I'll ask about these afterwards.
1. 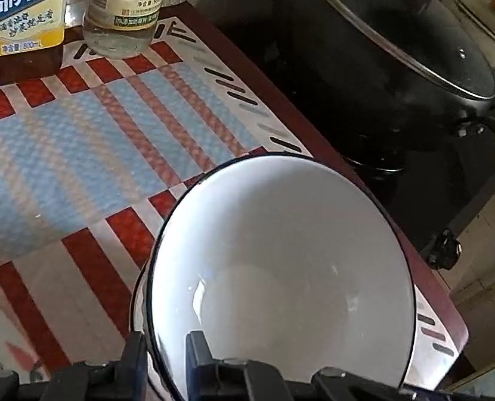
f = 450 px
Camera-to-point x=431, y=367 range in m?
0.305 meters.
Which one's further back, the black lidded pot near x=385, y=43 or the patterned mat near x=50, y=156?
The black lidded pot.
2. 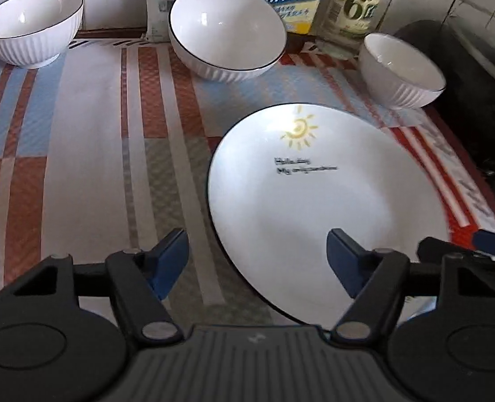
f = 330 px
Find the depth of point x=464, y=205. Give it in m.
0.307 meters.
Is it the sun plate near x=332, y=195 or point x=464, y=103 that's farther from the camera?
Point x=464, y=103.
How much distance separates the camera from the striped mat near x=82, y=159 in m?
0.238 meters.
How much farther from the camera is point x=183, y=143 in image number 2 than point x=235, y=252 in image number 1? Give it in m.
0.092 meters.
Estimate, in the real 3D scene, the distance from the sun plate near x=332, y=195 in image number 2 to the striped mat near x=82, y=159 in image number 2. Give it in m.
0.207 meters.
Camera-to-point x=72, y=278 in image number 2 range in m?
0.079 meters.
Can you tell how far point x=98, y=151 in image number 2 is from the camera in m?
0.246 meters.
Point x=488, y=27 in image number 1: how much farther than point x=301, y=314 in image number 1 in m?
0.428 meters.
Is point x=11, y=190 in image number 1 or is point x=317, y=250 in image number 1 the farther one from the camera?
Point x=11, y=190 in image number 1.
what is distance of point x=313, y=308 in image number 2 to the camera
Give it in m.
0.212 meters.
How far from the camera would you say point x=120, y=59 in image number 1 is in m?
0.360 meters.
